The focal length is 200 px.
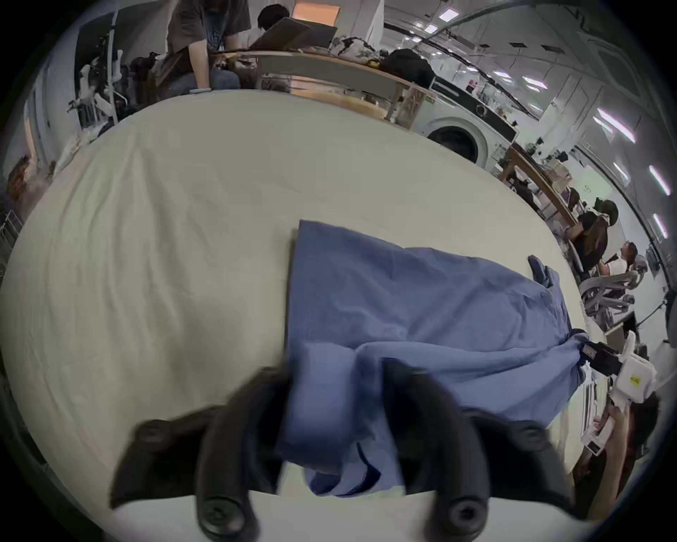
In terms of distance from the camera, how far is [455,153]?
2.082ft

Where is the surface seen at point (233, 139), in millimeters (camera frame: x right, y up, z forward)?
(-175, 221, 260)

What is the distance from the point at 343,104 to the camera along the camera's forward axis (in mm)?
999

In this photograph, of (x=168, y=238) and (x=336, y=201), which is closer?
(x=168, y=238)

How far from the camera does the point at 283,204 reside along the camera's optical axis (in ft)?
0.681

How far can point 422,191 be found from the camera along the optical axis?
319 mm

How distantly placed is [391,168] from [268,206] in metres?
0.252

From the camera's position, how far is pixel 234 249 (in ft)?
0.538

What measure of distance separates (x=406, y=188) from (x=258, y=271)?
0.890 ft

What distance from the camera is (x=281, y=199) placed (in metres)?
0.211

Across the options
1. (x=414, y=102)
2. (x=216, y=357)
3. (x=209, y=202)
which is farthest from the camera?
(x=414, y=102)

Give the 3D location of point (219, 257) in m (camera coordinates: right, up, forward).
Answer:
(-0.104, 0.012, 0.156)

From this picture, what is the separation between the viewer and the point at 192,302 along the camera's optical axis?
13.1cm

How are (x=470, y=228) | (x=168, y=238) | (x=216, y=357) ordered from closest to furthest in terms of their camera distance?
(x=216, y=357), (x=168, y=238), (x=470, y=228)

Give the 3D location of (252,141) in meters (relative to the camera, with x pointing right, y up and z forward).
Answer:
(-0.142, 0.215, 0.268)

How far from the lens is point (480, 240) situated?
0.976 ft

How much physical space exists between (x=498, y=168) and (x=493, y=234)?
41.46 inches

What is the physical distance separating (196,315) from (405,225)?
0.819 feet

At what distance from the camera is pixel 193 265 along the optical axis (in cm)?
14.4

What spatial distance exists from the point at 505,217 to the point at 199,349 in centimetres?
69.5

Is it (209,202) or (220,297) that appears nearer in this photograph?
(220,297)

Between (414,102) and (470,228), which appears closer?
(470,228)

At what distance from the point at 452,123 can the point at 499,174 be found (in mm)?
512
